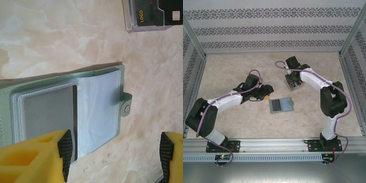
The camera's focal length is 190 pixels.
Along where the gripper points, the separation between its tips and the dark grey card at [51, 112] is 68 mm.
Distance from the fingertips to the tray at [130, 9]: 191 mm.
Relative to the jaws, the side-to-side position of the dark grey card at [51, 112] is 57 mm to the left.
